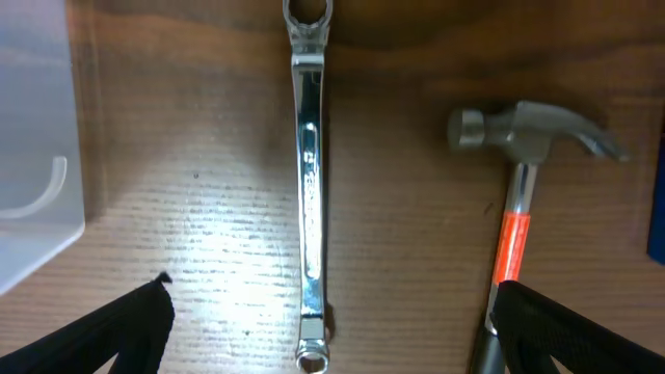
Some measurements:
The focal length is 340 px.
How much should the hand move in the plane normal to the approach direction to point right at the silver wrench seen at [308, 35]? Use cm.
left: 0.8 and up: 7.0

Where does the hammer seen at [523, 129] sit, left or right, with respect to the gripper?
right

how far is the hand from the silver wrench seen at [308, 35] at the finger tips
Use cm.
9.3

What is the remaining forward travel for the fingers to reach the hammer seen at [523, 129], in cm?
5.0

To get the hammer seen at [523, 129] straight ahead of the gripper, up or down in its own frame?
up

